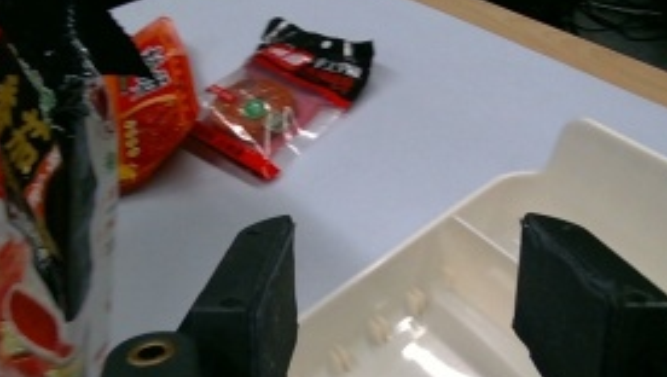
1. closest to cam between the spot at 267,35 and the spot at 542,358?
The spot at 542,358
2. How far from the camera would you say the spot at 590,100 is, in millimetres? A rough figure will do.
390 millimetres
3. How much farther from the viewer is the spot at 373,13 than the spot at 344,373, in millimetres? A rough figure will do.
263 millimetres
4. Which has the larger depth value, the spot at 624,102 or the spot at 443,206?
The spot at 624,102
5. What's the spatial distance between the spot at 373,13 and the spot at 443,206, in millimetres? A rough figure will do.
261 millimetres
